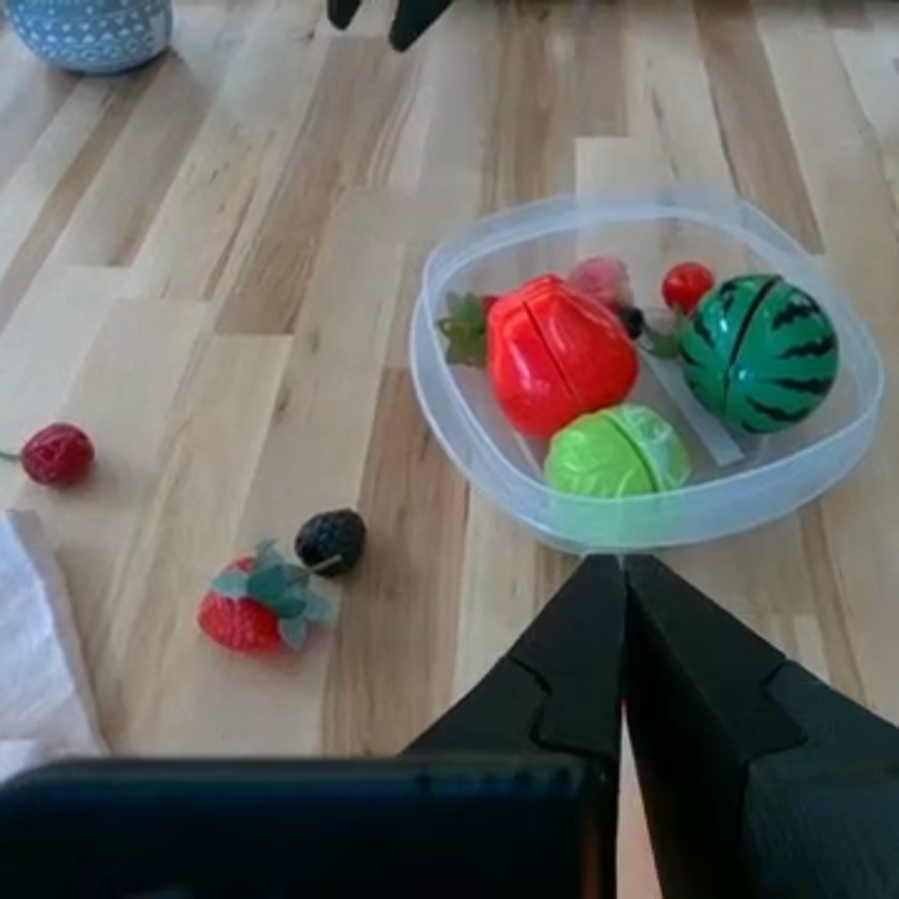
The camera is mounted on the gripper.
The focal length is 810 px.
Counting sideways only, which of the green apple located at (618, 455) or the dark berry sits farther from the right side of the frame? the dark berry
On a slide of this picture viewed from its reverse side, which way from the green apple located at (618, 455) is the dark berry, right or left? right
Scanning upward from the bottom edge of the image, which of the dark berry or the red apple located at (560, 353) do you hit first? the dark berry
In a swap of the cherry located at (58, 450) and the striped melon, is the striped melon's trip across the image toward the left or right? left
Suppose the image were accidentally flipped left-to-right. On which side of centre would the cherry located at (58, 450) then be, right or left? right
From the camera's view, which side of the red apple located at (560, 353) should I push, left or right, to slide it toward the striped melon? left
